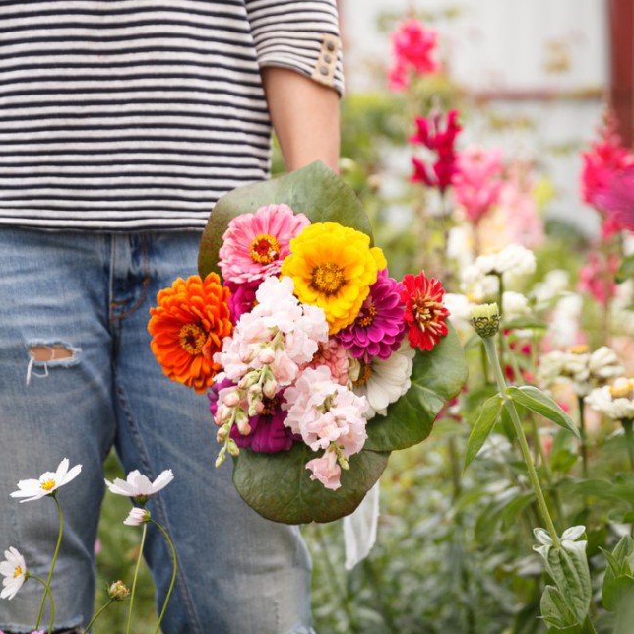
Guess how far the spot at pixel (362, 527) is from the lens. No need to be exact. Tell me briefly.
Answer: Roughly 1.9 m from the viewpoint.
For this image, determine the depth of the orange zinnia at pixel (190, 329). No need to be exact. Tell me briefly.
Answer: Close to 1.5 m.
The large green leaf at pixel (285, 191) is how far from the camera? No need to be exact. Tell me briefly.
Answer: Approximately 1.6 m.
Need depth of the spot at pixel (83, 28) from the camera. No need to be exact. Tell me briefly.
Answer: The depth is 1.8 m.
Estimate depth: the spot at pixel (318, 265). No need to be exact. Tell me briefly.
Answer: Estimated at 1.5 m.
